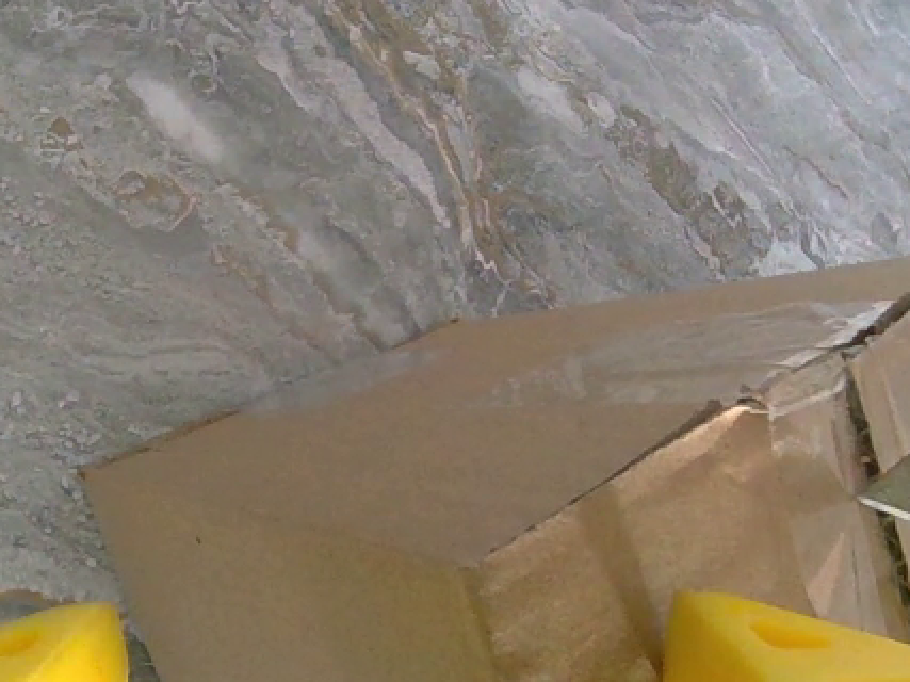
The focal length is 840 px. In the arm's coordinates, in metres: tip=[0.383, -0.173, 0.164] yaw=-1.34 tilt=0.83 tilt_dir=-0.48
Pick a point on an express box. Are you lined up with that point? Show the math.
Express box: pixel (388, 523)
Where the gripper would land if it went straight down: (388, 644)
Offset right in the picture ≈ 0.005 m
Offset up in the picture ≈ 0.013 m
Picture right, in the arm's axes = (cos(yaw), sin(yaw)) = (cos(-1.34), sin(-1.34)) = (0.229, -0.973)
Picture up, in the arm's axes = (-sin(yaw), cos(yaw)) = (0.973, 0.229)
Move = offset right × picture right + offset up × picture up = 0.005 × (0.229, -0.973) + 0.013 × (0.973, 0.229) = (0.014, -0.002) m
New position = tip + move = (0.383, -0.173) + (0.014, -0.002) = (0.397, -0.175) m
Length of the move = √(0.014² + (-0.002)²) = 0.014 m
Lined up (within 0.02 m)? 0.014 < 0.02, so yes
